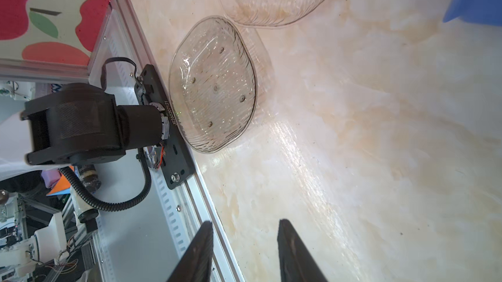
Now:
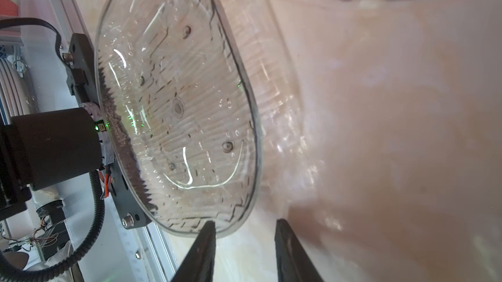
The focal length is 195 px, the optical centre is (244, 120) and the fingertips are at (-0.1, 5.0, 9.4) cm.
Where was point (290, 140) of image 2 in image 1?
[270, 86]
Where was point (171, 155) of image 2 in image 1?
[210, 117]
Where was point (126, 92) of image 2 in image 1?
[183, 89]
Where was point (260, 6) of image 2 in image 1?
[253, 33]
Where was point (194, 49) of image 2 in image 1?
[225, 57]
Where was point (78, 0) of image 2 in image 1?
[151, 46]
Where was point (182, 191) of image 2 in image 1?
[216, 137]
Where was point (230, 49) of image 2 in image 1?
[245, 52]
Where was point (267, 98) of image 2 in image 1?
[259, 70]
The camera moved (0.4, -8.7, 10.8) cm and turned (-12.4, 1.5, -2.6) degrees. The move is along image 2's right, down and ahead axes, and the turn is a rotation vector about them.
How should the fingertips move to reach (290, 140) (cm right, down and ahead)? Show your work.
Match in image 1: (270, 86)
Lens distortion: small
Without the rotation = (270, 86) rotated by (12.4, -1.5, 2.6) degrees = (269, 41)
Parallax in y = 41 − 140 = -99 px
Pixels from centre = 41 − 120 = -79 px
Depth = (focal length × move down − pixels from centre × move ahead) ÷ parallax = (195 × (-8.7) − (-79) × 10.8) ÷ (-99) = (-1696.5 − (-853.2)) ÷ (-99) = -843.3 ÷ (-99) = 8.5 cm
Right of the camera = (x − centre x) × depth ÷ focal length = (290 − 244) × 8.5 ÷ 195 = 2.0 cm
Down from the camera = (y − centre y) × depth ÷ focal length = (140 − 120) × 8.5 ÷ 195 = 0.9 cm
From the fingertips = (right, down, depth) − fingertips = (2.0, 0.9, 8.5) − (-0.1, 5.0, 9.4) = (2.1, -4.1, -0.9) cm
If I closed now, would that point be between the fingertips? no
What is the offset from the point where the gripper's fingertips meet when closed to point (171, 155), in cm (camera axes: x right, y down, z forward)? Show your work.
Match in image 1: (210, 117)
Lens distortion: small
Without the rotation = (210, 117) rotated by (12.4, -1.5, 2.6) degrees = (205, 72)
Parallax in y = 72 − 155 = -83 px
Pixels from centre = 72 − 120 = -48 px
Depth = (focal length × move down − pixels from centre × move ahead) ÷ parallax = (195 × (-8.7) − (-48) × 10.8) ÷ (-83) = (-1696.5 − (-518.4)) ÷ (-83) = -1178.1 ÷ (-83) = 14.2 cm
Right of the camera = (x − centre x) × depth ÷ focal length = (171 − 244) × 14.2 ÷ 195 = -5.3 cm
Down from the camera = (y − centre y) × depth ÷ focal length = (155 − 120) × 14.2 ÷ 195 = 2.5 cm
From the fingertips = (right, down, depth) − fingertips = (-5.3, 2.5, 14.2) − (-0.1, 5.0, 9.4) = (-5.2, -2.5, 4.8) cm
If I closed now, would that point be between the fingertips? no
